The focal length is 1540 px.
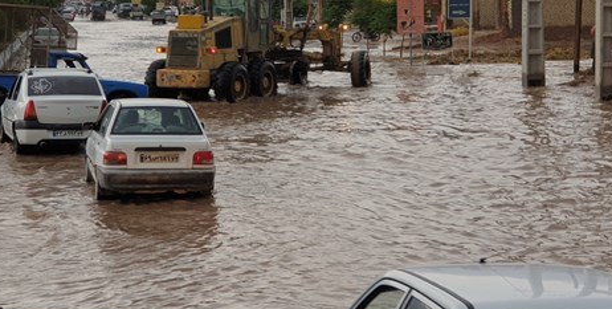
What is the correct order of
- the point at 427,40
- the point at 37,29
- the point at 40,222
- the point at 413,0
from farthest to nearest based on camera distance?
the point at 427,40, the point at 413,0, the point at 37,29, the point at 40,222

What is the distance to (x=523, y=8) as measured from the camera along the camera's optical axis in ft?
136

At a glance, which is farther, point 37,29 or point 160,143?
point 37,29

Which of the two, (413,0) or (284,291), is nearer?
(284,291)

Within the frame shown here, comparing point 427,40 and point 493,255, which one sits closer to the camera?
point 493,255

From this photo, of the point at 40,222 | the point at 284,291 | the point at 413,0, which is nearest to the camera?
the point at 284,291

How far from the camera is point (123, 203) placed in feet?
64.3

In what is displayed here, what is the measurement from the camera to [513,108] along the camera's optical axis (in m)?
35.2

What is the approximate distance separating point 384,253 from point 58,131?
34.8 feet

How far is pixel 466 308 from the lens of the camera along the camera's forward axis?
19.4 ft

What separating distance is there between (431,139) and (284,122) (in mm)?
5036

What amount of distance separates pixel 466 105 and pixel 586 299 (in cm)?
3048

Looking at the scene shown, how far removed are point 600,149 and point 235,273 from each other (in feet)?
40.3

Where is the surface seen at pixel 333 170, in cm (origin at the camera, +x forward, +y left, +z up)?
(2334, -41, -24)

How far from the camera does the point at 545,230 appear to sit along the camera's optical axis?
1696 centimetres

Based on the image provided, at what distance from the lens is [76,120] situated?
2495 cm

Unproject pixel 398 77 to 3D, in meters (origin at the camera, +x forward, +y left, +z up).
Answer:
(48.23, -2.89, 2.41)

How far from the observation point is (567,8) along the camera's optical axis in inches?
2779

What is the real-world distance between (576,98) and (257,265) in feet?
76.9

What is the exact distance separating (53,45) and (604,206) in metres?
19.3

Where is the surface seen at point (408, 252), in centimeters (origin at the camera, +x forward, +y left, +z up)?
(1569, -105, -100)

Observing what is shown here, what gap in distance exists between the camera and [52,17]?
35.4 meters

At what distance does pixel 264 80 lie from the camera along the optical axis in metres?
38.8
